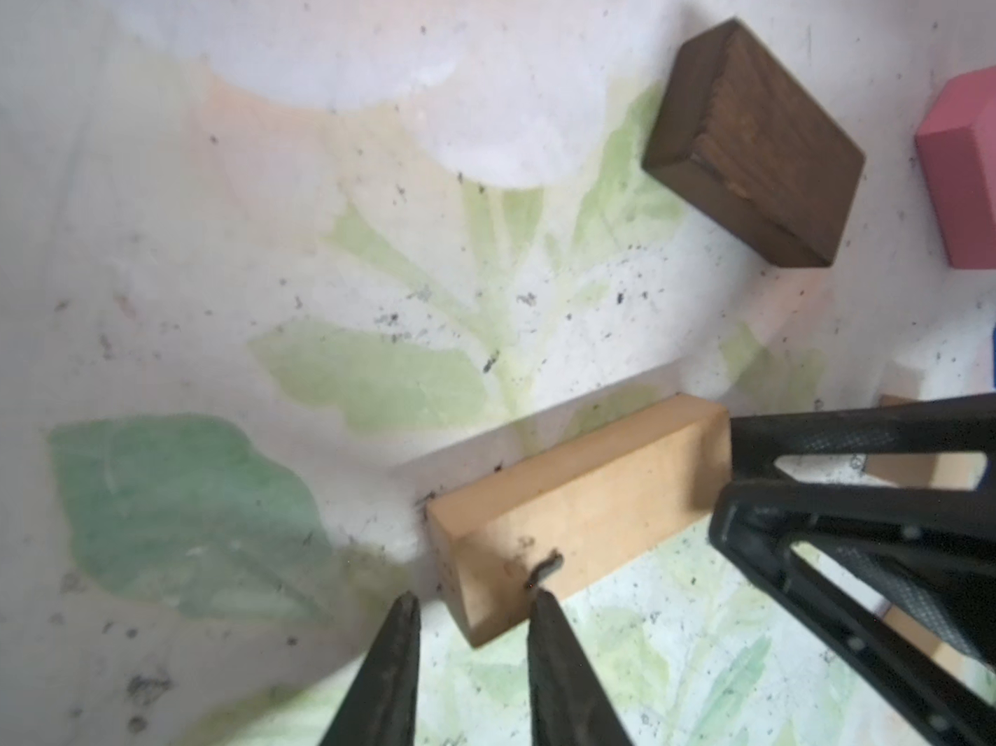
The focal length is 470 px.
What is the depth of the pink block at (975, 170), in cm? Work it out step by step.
True size ≈ 6.5 cm
Edges: (958, 76), (994, 268)
Size in the image = √((994 - 958)² + (268 - 76)²) = 195 px
Distance = focal length · true size / size in the image = 470 · 6.5 / 195 = 15.7 cm
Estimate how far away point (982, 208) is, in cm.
16.2
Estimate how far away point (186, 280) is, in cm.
7.4
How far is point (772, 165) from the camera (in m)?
0.108
